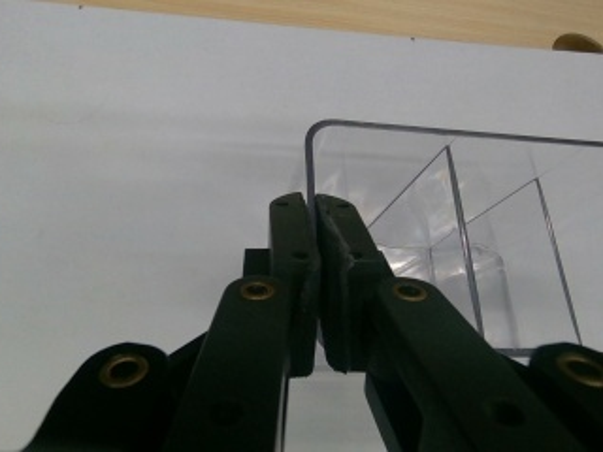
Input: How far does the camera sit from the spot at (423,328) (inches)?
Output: I'd say 2.7 in.
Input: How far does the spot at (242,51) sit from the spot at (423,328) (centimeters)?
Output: 20.9 cm
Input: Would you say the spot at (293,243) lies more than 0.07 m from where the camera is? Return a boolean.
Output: True
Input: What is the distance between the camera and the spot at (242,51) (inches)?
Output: Somewhere near 9.1 in.
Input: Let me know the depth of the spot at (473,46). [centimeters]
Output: Close to 26.4 cm.
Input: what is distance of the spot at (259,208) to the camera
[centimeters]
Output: About 20.7 cm from the camera.
